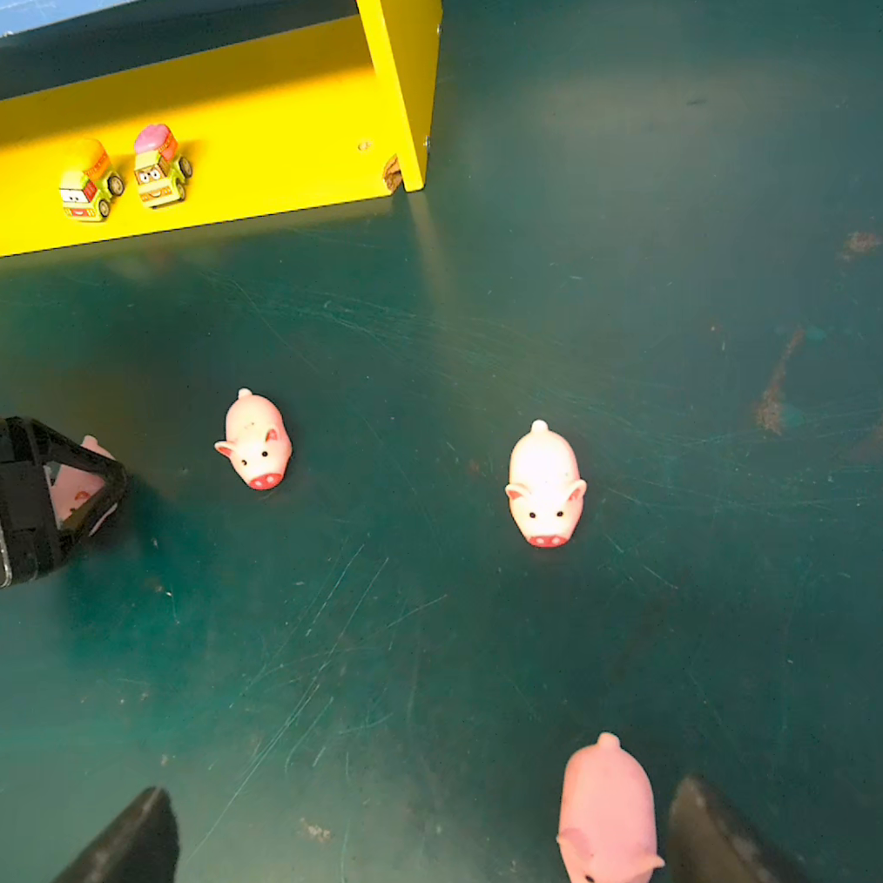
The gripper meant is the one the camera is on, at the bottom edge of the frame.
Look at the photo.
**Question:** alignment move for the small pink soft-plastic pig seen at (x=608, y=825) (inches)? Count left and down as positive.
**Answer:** (-2.7, +3.7)

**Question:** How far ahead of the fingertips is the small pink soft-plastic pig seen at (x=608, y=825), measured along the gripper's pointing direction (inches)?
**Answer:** 2.7

